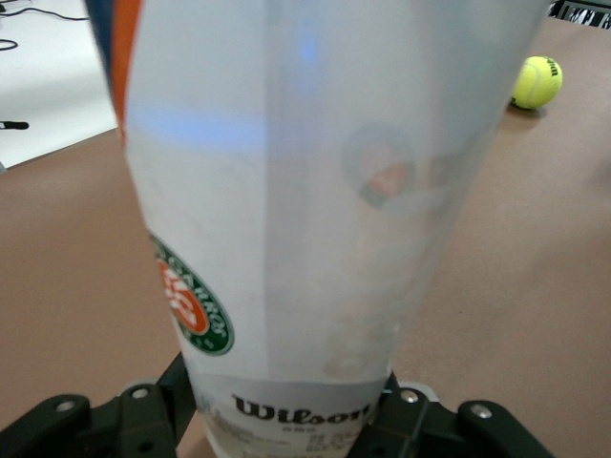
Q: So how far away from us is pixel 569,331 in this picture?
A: around 0.260 m
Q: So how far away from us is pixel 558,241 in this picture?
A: around 0.329 m
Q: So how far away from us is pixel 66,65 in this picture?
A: around 0.563 m
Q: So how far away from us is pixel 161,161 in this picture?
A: around 0.062 m
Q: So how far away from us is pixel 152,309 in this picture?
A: around 0.250 m
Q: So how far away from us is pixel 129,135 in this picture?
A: around 0.064 m
